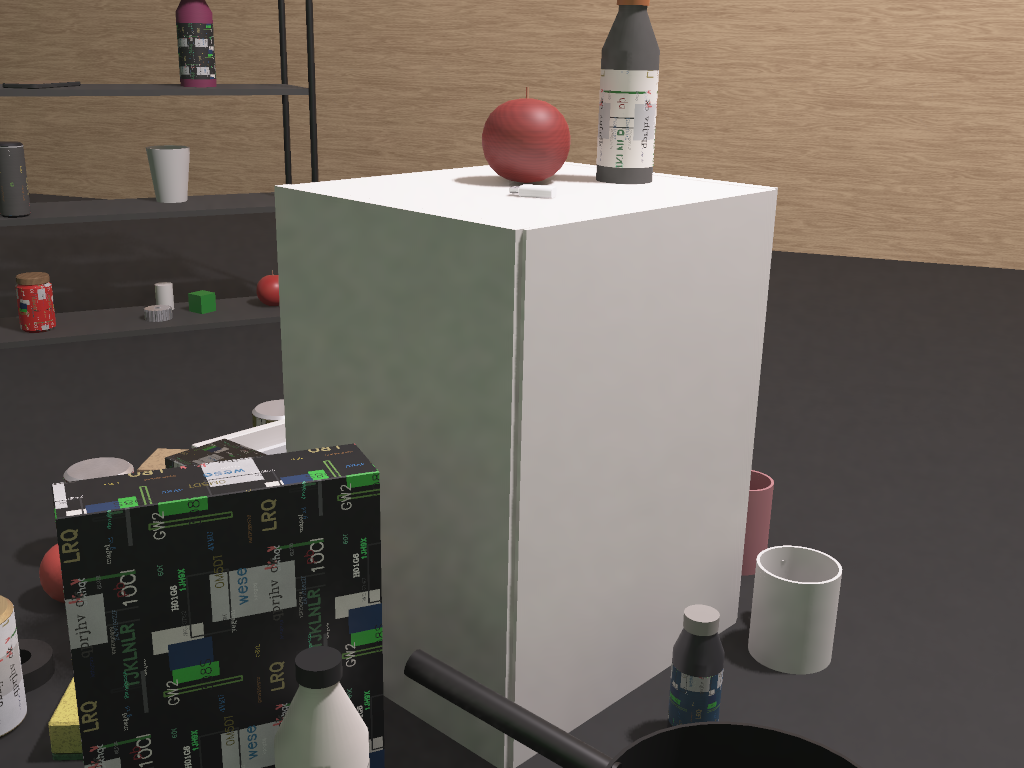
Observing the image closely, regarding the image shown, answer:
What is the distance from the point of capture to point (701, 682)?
922 millimetres

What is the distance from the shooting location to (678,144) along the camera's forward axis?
3.163 m

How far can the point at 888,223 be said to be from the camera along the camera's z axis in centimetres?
304.5

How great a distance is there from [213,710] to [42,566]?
494mm

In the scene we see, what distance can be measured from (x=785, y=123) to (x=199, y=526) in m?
2.679

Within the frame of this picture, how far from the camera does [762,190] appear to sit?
3.282 feet

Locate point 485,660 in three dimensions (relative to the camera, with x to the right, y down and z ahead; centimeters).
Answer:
(-2.2, 22.6, 89.5)

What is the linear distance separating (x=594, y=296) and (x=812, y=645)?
43.9 centimetres

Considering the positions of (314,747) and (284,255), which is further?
(284,255)

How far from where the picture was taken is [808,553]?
109.8 centimetres

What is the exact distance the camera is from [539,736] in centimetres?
75.9

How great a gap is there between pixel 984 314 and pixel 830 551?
54.98 inches

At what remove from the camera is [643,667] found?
1.030 m

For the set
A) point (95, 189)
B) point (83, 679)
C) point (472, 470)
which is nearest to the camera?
point (83, 679)

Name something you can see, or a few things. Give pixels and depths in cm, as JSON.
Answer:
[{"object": "mug", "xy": [794, 609], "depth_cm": 103.7}, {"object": "bottle", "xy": [696, 669], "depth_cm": 91.9}]

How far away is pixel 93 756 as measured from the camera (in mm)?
707

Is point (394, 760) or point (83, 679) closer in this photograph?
point (83, 679)

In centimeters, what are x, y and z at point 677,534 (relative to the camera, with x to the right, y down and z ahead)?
(15.4, 14.0, 102.0)
